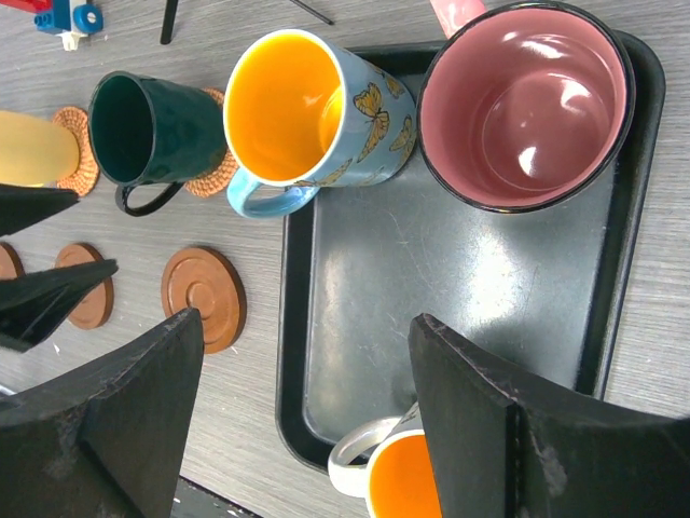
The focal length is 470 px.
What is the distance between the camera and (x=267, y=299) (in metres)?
0.432

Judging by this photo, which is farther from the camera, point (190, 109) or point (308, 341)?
point (308, 341)

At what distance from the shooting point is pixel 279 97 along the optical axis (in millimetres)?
297

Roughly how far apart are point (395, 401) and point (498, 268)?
13.9 cm

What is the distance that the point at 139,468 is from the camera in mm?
93

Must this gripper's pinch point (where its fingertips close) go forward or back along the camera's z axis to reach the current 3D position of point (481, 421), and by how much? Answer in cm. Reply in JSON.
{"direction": "back", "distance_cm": 5.9}

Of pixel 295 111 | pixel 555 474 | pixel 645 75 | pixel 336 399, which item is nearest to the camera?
pixel 555 474

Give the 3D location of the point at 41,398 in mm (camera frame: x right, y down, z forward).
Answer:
(-52, 24, 76)

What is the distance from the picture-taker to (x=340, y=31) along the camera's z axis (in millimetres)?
362

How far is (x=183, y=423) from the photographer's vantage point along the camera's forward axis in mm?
126

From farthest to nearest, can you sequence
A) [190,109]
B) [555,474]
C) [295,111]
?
1. [190,109]
2. [295,111]
3. [555,474]

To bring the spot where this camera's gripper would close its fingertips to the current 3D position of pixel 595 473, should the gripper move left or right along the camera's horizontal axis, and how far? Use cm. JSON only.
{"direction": "right", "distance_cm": 4.2}

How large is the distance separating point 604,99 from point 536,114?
3.8 cm

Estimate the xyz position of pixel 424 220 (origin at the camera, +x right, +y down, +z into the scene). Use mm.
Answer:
(58, -28, 351)

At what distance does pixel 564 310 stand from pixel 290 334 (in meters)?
0.214

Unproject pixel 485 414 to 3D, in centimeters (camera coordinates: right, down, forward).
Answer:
(2.6, 2.9, 8.7)

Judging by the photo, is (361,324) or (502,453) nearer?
(502,453)

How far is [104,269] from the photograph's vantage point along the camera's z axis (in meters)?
0.317

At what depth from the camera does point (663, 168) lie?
0.919ft

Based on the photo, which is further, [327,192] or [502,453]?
[327,192]

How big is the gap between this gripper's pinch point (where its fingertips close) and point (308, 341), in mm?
274

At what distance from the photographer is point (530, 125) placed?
30.2 centimetres

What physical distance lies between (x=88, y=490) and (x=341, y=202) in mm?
323

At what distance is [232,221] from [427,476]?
0.911ft

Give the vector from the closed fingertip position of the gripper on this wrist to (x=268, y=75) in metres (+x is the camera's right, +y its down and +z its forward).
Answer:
(-0.033, -0.131, 0.132)

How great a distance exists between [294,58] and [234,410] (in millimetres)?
351

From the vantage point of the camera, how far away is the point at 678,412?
11.55 inches
